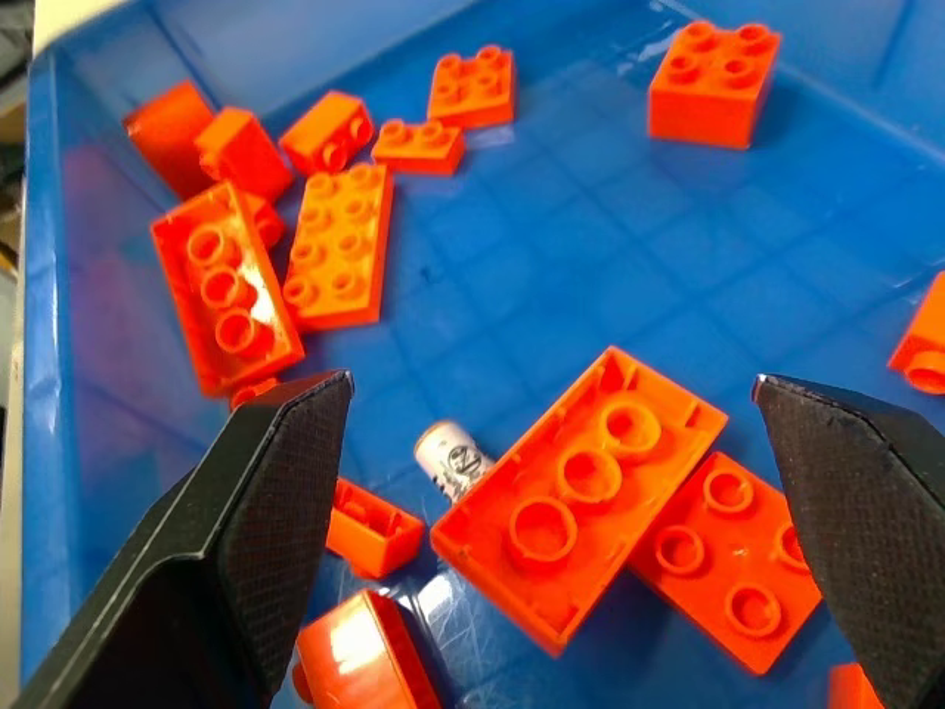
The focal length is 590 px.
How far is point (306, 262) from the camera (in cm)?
19.1
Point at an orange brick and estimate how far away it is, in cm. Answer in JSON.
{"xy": [713, 77], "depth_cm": 17.9}
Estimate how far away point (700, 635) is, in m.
0.118
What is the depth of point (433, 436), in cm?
15.1
